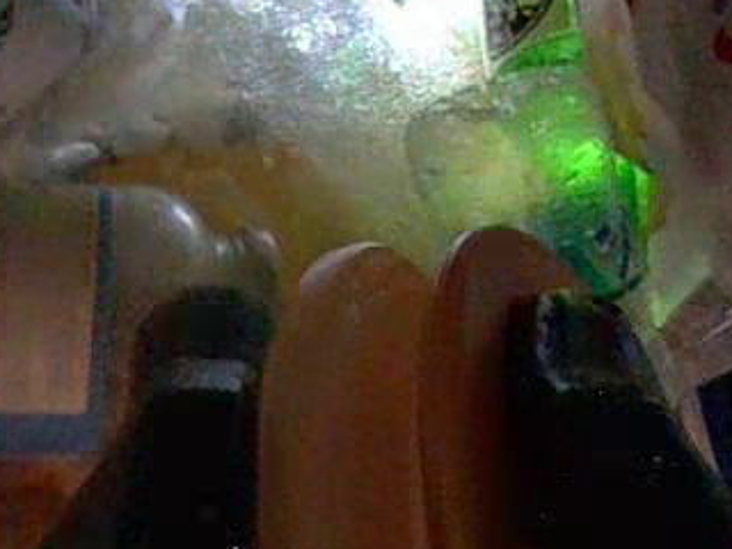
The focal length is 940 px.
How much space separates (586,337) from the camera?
0.277 feet

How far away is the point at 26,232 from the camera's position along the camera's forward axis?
8.62 inches

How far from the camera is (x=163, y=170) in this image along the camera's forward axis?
258mm

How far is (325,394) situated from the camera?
84mm

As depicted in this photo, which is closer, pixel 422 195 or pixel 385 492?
pixel 385 492

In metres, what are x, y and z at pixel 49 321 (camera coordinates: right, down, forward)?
(-0.076, 0.011, 0.218)

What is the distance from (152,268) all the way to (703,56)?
15.2 cm

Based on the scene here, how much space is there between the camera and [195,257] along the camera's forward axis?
0.24 metres

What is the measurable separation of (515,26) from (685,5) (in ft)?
0.36

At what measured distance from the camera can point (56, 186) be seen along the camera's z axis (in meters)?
0.23

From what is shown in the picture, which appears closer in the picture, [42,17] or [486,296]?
[486,296]

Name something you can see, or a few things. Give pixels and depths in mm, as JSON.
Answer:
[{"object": "tan container", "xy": [369, 536], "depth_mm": 76}]

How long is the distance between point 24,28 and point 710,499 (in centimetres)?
11.8

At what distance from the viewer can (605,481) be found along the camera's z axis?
6.8 cm

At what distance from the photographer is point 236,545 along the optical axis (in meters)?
0.07

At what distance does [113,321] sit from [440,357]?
15.6 centimetres

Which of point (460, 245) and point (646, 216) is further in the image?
point (646, 216)

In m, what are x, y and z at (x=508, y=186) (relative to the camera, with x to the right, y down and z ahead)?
(0.037, -0.023, 0.246)
